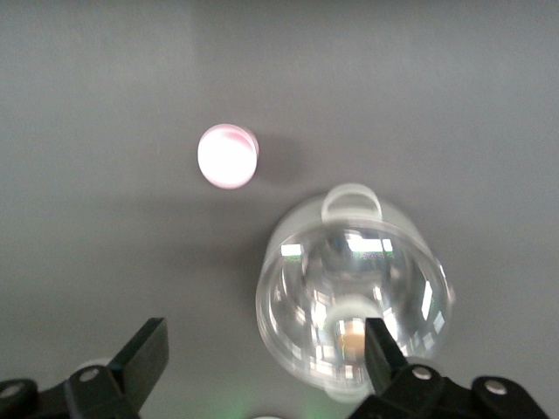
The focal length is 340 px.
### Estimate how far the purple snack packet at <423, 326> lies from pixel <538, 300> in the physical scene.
no purple snack packet in view

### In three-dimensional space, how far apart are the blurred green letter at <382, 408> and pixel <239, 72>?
can't see any blurred green letter

### Judge whether pixel <309, 313> lies more than 1.3 m away from the camera.
no

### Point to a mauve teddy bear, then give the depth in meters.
mauve teddy bear not visible

### Who's farther from the camera here, the pink cup or pixel <492, 236>?
pixel <492, 236>

